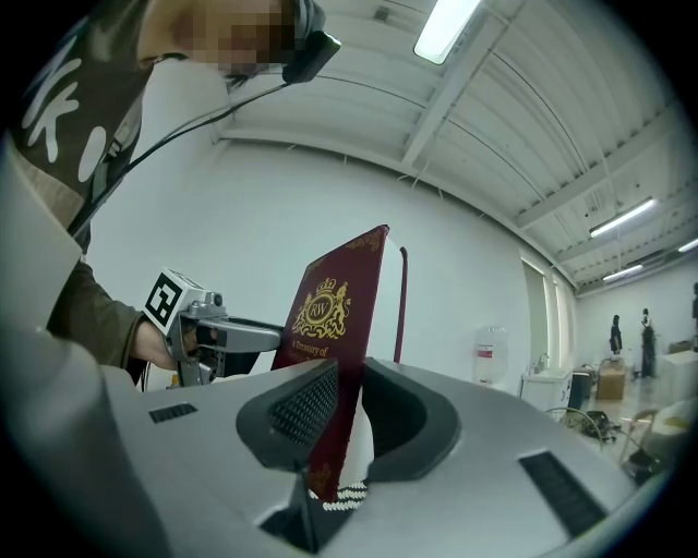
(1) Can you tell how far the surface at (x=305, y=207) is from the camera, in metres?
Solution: 1.267
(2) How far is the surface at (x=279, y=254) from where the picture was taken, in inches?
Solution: 43.6
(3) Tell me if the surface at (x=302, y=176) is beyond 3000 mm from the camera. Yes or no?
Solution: No
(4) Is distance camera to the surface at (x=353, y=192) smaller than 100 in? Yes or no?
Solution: Yes
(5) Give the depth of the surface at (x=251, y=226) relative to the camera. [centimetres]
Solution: 112.7
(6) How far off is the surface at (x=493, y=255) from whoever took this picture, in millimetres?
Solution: 1614
